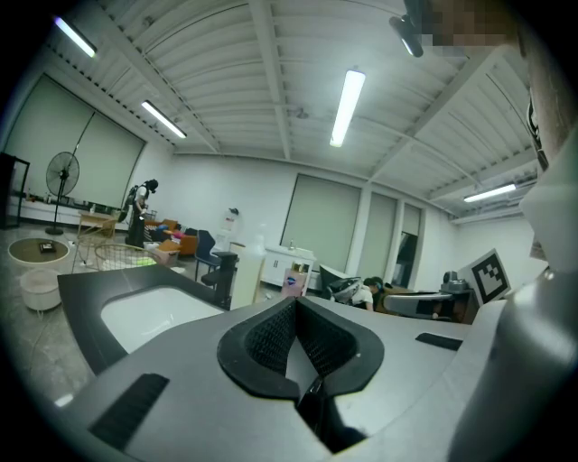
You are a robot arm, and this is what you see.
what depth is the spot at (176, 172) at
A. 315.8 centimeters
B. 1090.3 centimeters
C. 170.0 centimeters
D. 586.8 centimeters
A
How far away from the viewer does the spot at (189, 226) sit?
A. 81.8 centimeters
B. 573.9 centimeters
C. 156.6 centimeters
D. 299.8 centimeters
D
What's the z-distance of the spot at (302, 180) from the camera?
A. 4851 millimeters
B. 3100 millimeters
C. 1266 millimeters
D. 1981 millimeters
B
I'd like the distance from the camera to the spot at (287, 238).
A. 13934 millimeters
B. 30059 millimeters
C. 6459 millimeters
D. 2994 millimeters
D
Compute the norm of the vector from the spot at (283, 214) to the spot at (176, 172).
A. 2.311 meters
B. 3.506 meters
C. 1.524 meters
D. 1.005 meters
B
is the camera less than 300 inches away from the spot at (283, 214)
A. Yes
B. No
A
